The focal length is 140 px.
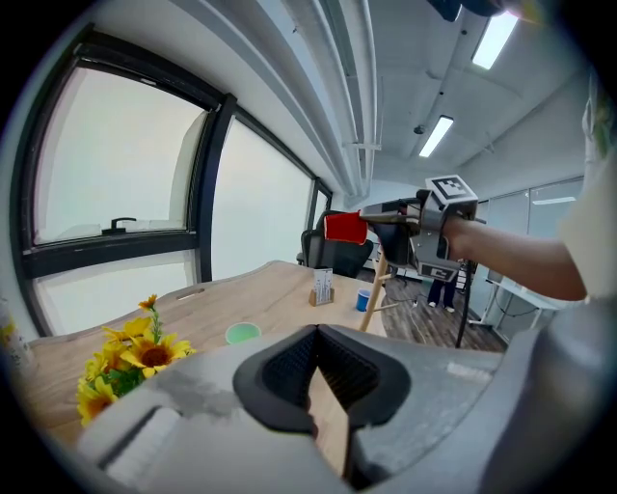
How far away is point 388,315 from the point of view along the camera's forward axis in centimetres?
184.5

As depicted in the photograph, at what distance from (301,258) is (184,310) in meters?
0.989

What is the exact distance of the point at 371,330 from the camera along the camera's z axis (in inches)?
17.26

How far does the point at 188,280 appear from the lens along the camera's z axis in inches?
28.81

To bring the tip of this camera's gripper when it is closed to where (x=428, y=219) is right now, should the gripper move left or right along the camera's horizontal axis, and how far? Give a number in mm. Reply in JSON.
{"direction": "right", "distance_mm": 147}

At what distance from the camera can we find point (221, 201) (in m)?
0.865

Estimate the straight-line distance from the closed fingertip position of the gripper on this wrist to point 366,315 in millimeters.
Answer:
298

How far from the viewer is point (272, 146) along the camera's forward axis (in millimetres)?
1151

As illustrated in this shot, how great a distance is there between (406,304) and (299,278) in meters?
2.303

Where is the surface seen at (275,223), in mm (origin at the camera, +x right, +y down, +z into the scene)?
(-404, -298, 1513)

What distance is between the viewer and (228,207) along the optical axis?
0.930 m

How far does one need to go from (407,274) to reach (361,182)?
101.16 inches

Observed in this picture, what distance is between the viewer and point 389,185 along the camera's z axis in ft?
10.485

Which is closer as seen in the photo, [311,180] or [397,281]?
[311,180]

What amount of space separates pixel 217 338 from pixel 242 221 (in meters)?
0.961

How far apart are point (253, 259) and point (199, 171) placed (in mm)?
853

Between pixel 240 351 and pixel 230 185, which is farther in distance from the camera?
pixel 230 185

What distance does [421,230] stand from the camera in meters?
0.172

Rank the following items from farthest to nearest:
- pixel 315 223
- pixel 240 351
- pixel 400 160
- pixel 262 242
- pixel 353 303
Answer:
pixel 400 160 → pixel 315 223 → pixel 262 242 → pixel 353 303 → pixel 240 351

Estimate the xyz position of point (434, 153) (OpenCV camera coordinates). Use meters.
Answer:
(3.104, -2.495, 2.655)

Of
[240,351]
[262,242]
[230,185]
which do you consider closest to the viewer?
[240,351]

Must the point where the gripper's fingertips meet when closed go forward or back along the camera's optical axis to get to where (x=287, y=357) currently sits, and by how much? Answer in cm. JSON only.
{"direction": "back", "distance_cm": 4.0}

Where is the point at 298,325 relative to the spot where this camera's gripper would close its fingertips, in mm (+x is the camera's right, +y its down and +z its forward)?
(-54, 184, 322)

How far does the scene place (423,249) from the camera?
164 mm

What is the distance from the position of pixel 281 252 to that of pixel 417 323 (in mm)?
2103

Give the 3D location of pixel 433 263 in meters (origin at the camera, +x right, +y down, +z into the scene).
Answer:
(0.150, 0.016, 0.151)

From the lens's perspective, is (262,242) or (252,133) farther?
(262,242)
